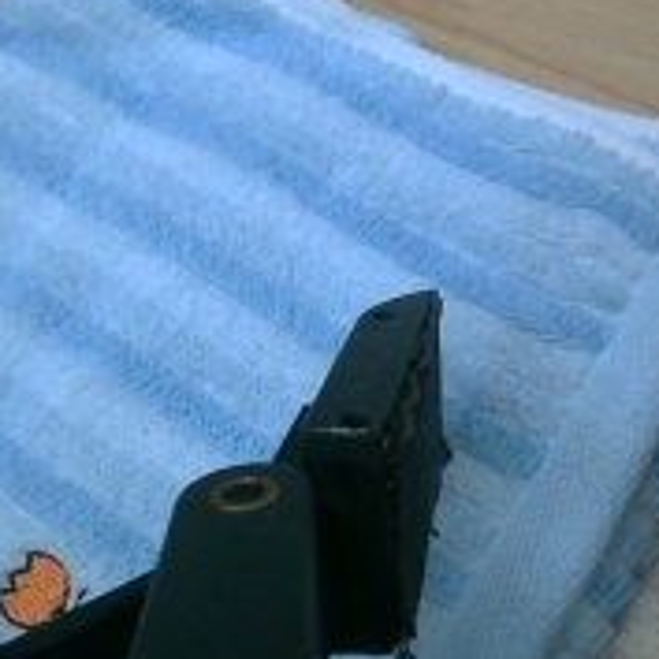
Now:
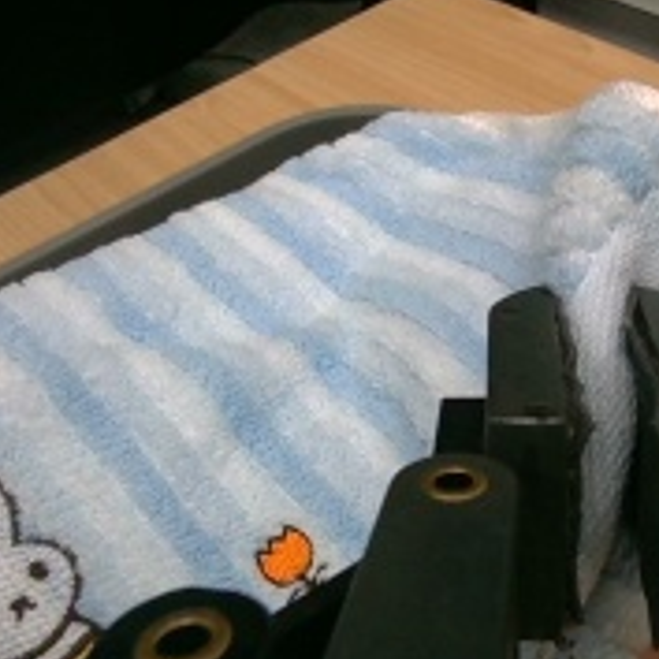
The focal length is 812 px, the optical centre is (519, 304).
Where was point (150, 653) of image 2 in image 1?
on the gripper
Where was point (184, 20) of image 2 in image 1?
out of view
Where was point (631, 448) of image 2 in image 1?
on the gripper
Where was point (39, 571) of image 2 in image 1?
out of view
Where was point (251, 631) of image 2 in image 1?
on the gripper
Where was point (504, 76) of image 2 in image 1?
out of view
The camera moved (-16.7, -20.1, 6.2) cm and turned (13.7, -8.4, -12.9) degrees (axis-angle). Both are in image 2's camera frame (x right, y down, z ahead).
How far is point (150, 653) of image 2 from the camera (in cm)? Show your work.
In image 1: it moves with the camera, so can't triangulate
Depth by eye ≈ 5.4 cm
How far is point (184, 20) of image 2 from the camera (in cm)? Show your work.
In image 1: out of view, so can't triangulate
Depth by eye ≈ 126.7 cm
